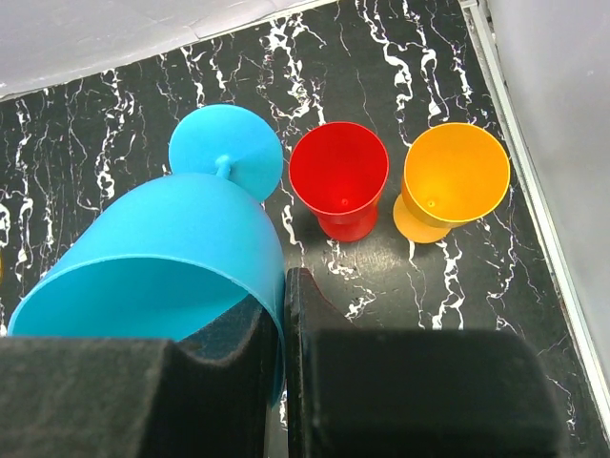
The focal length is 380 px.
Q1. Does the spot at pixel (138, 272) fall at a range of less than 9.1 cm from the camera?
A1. no

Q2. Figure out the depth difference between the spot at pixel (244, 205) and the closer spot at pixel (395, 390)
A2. 10.6 cm

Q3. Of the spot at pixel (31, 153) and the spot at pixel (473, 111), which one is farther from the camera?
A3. the spot at pixel (31, 153)

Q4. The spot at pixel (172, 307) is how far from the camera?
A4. 15.2 cm

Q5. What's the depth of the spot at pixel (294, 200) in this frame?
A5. 48.8 cm

